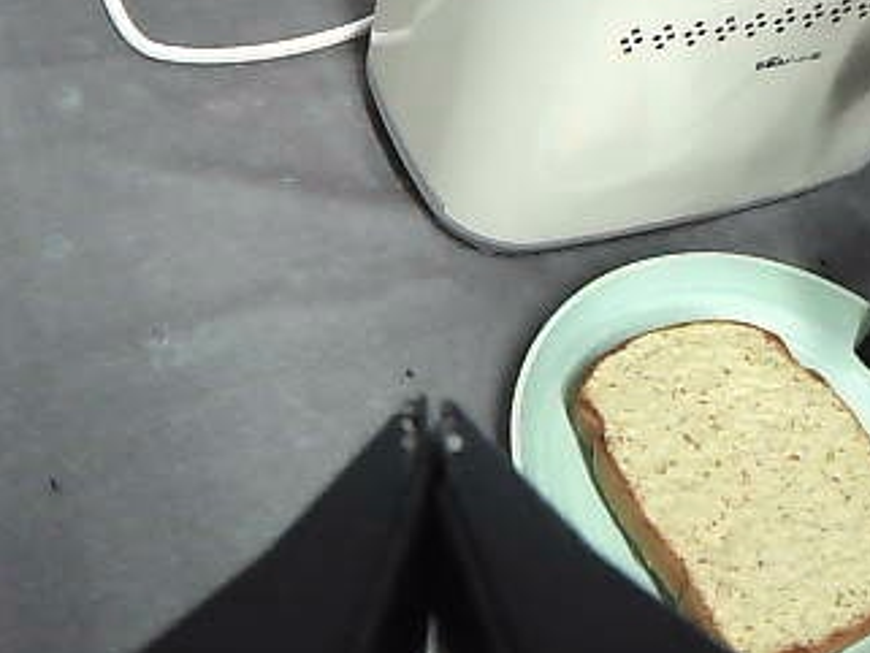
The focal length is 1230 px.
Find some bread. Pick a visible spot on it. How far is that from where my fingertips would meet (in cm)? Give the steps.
Where the fingertips would meet: at (429, 442), depth ≈ 13.3 cm
Bread: at (749, 489), depth ≈ 47.0 cm
Forward = object depth - fingertip depth = 47.0 - 13.3 = 33.7 cm
Right of the fingertips ≈ 12.2 cm
Down from the fingertips ≈ 8.6 cm
Straight-line distance = √(forward² + right² + down²) = √(33.7² + 12.2² + 8.6²) = 36.9 cm
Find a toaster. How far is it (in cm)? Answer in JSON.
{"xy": [635, 31], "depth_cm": 44.4}
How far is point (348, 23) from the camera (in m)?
0.64
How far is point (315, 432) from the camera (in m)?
0.49
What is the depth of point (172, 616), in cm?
43.6
